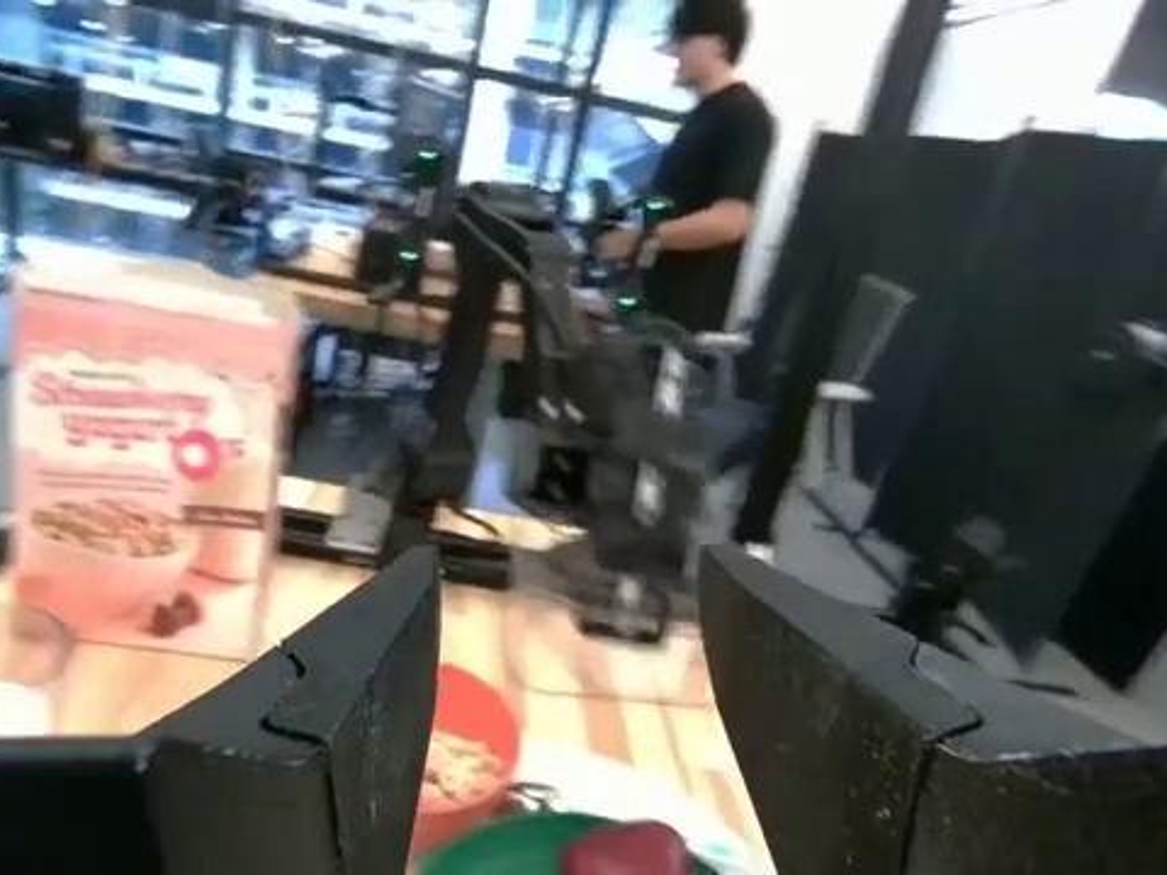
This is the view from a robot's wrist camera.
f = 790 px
- Compared with 5 in, is the box at x=159, y=341 narrower? Write 1 for yes and 0 for no.
- 0
- If the box at x=159, y=341 marks the destination, how far should the black shirt at x=716, y=156 travel left/right, up/down and forward/back as the camera sees it?
- 34.9 in left, then 30.4 in down, then 68.0 in back
